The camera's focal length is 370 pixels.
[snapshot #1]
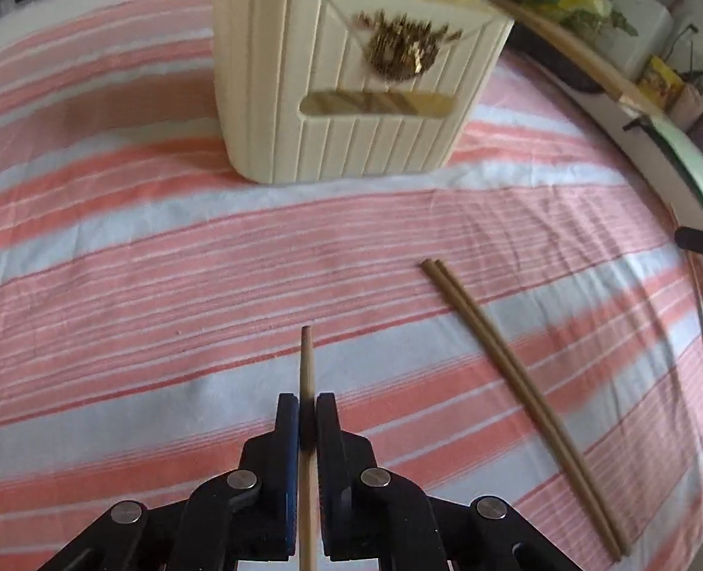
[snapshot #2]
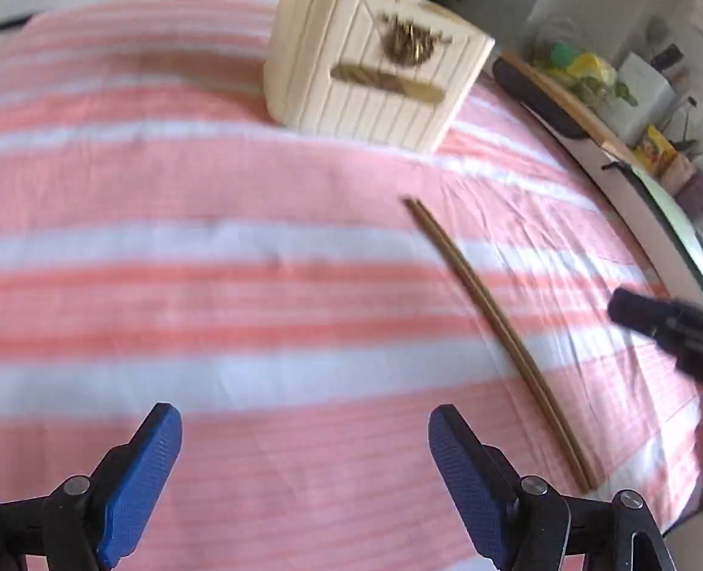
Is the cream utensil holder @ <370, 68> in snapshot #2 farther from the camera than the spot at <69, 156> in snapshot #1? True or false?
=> True.
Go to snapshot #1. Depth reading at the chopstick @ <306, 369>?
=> Approx. 13.6 cm.
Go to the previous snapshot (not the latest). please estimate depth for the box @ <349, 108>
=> Approx. 18.4 cm.
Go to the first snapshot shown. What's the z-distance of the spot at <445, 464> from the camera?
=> Approx. 15.4 cm.
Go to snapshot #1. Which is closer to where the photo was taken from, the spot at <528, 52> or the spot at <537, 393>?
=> The spot at <537, 393>.
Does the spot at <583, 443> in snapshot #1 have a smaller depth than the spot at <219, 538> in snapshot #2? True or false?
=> False.
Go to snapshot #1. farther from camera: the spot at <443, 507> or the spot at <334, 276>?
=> The spot at <334, 276>.
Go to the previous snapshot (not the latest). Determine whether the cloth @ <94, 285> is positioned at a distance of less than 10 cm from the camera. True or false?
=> False.
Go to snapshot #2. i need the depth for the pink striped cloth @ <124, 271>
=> Approx. 15.4 cm.
